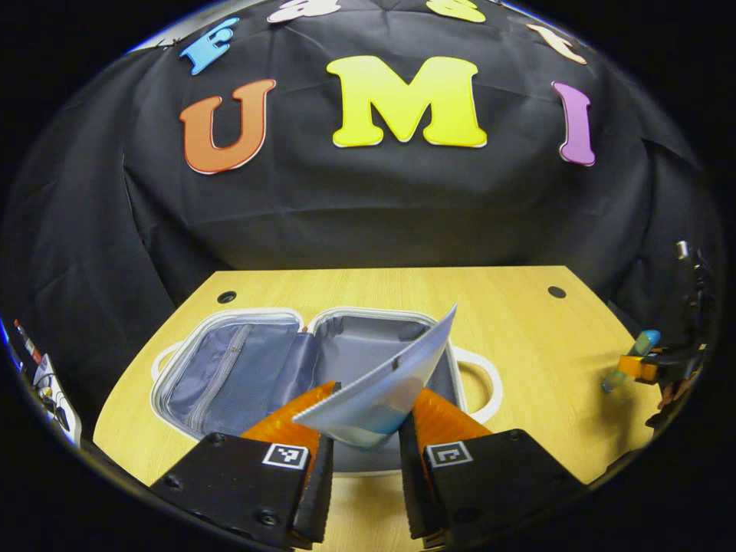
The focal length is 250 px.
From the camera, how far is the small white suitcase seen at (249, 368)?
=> approx. 292 mm
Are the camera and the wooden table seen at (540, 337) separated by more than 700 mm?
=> no
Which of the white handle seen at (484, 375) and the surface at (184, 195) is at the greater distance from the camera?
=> the surface at (184, 195)
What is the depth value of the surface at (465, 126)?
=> approx. 390 mm
